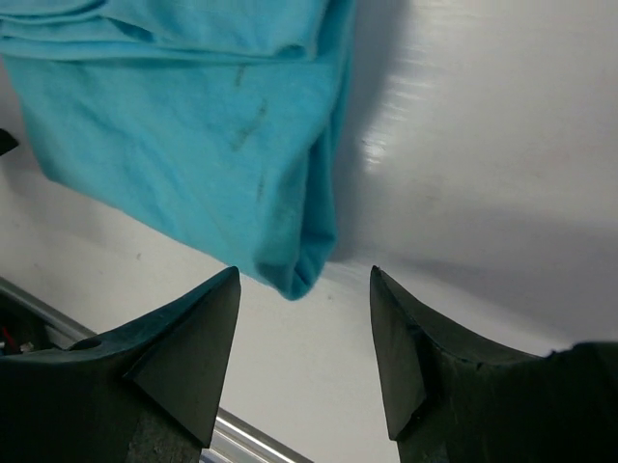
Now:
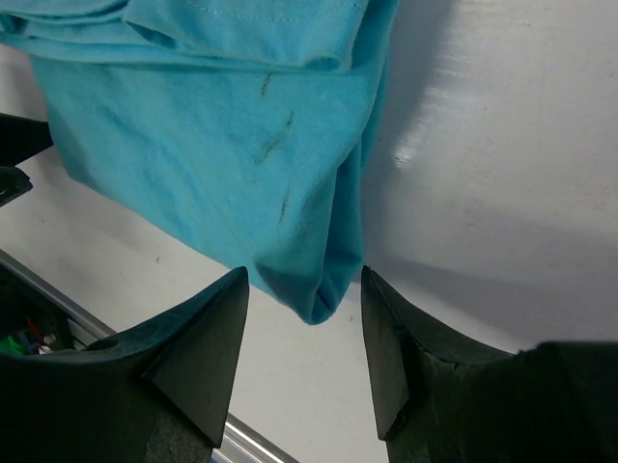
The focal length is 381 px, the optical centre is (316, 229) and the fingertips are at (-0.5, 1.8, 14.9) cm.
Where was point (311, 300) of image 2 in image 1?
[289, 276]
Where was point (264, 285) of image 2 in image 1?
[244, 267]
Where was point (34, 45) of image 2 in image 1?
[8, 45]
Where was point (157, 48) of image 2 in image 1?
[136, 43]
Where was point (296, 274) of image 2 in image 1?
[275, 252]
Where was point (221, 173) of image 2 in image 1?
[200, 161]
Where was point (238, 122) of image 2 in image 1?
[214, 112]
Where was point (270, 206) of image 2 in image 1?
[248, 188]
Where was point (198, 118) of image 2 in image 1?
[176, 111]
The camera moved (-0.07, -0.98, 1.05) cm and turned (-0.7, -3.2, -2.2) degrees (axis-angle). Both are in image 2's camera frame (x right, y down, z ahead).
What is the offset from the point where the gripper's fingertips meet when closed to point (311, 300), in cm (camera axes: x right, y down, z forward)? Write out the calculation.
In image 1: (289, 276)
Lens distortion: small
Corrected for the turn = (289, 276) rotated by (0.7, 3.2, 2.2) degrees = (309, 271)
Parallax in y = 271 - 300 = -29 px
Pixels from centre = 271 - 229 = 42 px
Depth = (focal length · move down - pixels from centre · move ahead) / parallax = (381 · (-0.98) - 42 · 1.05) / (-29) = (-373.38 - 44.1) / (-29) = -417.48 / (-29) = 14.4 cm
Right of the camera = (x - centre x) · depth / focal length = (311 - 316) · 14.4 / 381 = -0.2 cm
Down from the camera = (y - centre y) · depth / focal length = (300 - 229) · 14.4 / 381 = 2.7 cm
Offset = (right, down, depth) - fingertips = (-0.2, 2.7, 14.4) - (-0.5, 1.8, 14.9) = (0.3, 0.9, -0.5) cm
Between the fingers? yes
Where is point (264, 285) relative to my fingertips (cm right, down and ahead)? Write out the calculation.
In image 1: (244, 267)
Lens distortion: small
Corrected for the turn = (244, 267) rotated by (0.7, 3.2, 2.2) degrees = (265, 260)
Parallax in y = 260 - 285 = -25 px
Pixels from centre = 260 - 229 = 31 px
Depth = (focal length · move down - pixels from centre · move ahead) / parallax = (381 · (-0.98) - 31 · 1.05) / (-25) = (-373.38 - 32.55) / (-25) = -405.93 / (-25) = 16.2 cm
Right of the camera = (x - centre x) · depth / focal length = (264 - 316) · 16.2 / 381 = -2.2 cm
Down from the camera = (y - centre y) · depth / focal length = (285 - 229) · 16.2 / 381 = 2.4 cm
Offset = (right, down, depth) - fingertips = (-2.2, 2.4, 16.2) - (-0.5, 1.8, 14.9) = (-1.7, 0.6, 1.3) cm
Between the fingers? maybe
